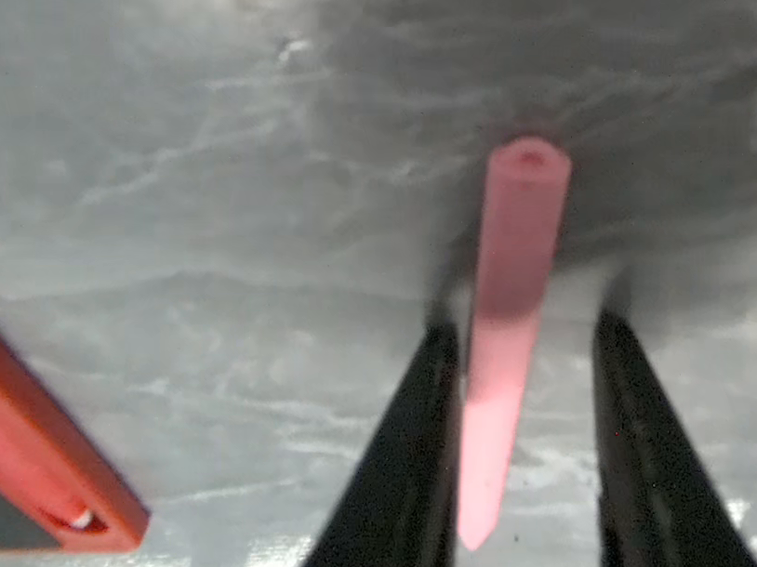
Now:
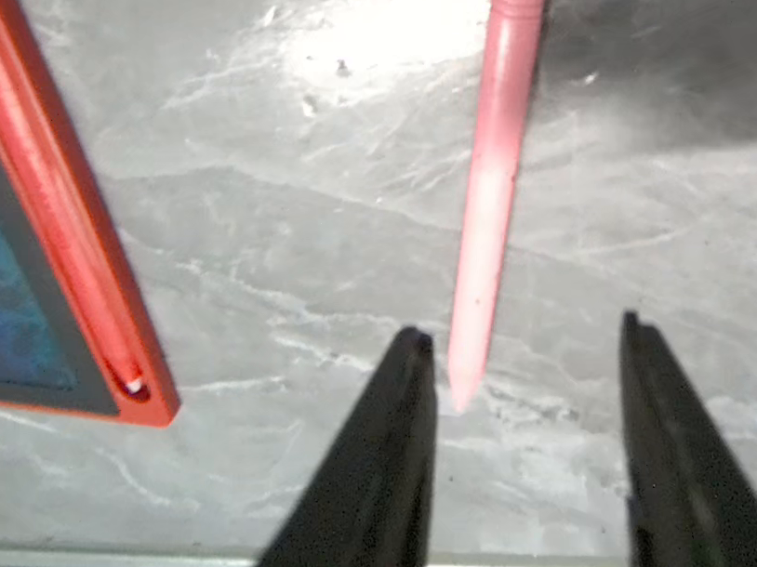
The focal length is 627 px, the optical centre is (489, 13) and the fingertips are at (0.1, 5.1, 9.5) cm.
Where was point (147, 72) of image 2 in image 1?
[40, 154]
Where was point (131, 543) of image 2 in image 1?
out of view
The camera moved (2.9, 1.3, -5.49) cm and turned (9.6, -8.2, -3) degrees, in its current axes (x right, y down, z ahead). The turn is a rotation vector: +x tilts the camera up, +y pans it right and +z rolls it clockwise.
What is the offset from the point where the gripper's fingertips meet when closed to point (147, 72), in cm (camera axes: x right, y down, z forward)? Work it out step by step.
In image 1: (40, 154)
Lens distortion: small
Corrected for the turn = (40, 154) rotated by (-9.6, 8.2, 3) degrees = (138, 231)
Disparity in y = 231 − 72 = 159 px
Pixels from centre = 231 − 13 = 218 px
Depth = (focal length × move down − pixels from centre × move ahead) / disparity = (627 × 1.3 − 218 × (-5.49)) / 159 = (815.1 − (-1196.82)) / 159 = 2011.92 / 159 = 12.7 cm
Right of the camera = (x − centre x) × depth / focal length = (147 − 489) × 12.7 / 627 = -6.9 cm
Down from the camera = (y − centre y) × depth / focal length = (72 − 13) × 12.7 / 627 = 1.2 cm
Offset = (right, down, depth) − fingertips = (-6.9, 1.2, 12.7) − (0.1, 5.1, 9.5) = (-7.0, -3.9, 3.2) cm
If I closed now, would that point be between the fingertips? no
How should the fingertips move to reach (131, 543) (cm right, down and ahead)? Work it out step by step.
In image 1: out of view, so can't triangulate
Estimated depth ≈ 21.7 cm
Right of the camera ≈ -12.5 cm
Down from the camera ≈ 17.2 cm
Offset = (right, down, depth) − fingertips = (-12.5, 17.2, 21.7) − (0.1, 5.1, 9.5) = (-12.6, 12.1, 12.2) cm
If I closed now, would that point be between the fingertips? no
